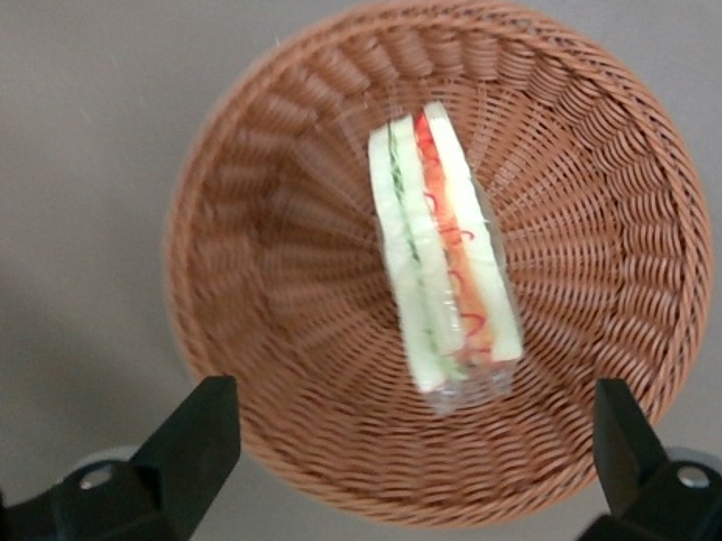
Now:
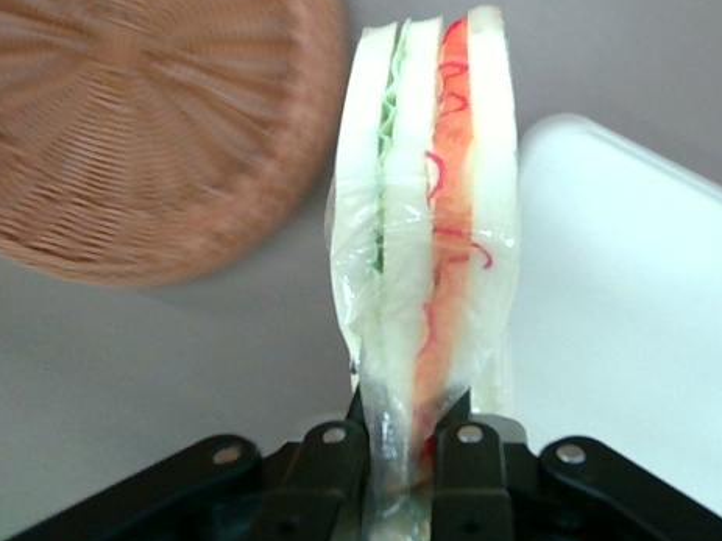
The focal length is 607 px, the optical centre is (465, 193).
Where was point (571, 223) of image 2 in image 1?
out of view
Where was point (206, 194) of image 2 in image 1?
[490, 421]
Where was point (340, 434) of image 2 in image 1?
on the gripper
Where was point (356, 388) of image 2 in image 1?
on the gripper
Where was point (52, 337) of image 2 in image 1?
[263, 534]
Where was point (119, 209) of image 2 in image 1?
[385, 420]
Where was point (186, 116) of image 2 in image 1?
hidden
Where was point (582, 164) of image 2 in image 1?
out of view
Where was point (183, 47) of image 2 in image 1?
hidden
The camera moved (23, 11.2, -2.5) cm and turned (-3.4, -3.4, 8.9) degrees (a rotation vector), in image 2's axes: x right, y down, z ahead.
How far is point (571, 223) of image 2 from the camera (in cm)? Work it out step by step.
In image 1: out of view, so can't triangulate
Depth ~ 42.0 cm
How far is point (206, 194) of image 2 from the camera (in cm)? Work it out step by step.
In image 1: (490, 421)
Lens distortion: small
Without the rotation = (490, 421) rotated by (3.4, 3.4, -8.9) degrees = (557, 373)
Disparity in x = 557 - 206 = 351 px
Pixels from centre = 557 - 465 = 92 px
Depth = (focal length * move right - pixels from centre * move ahead) / disparity = (607 * 23 - 92 * (-2.5)) / 351 = (13961 - (-230)) / 351 = 14191 / 351 = 40.4 cm
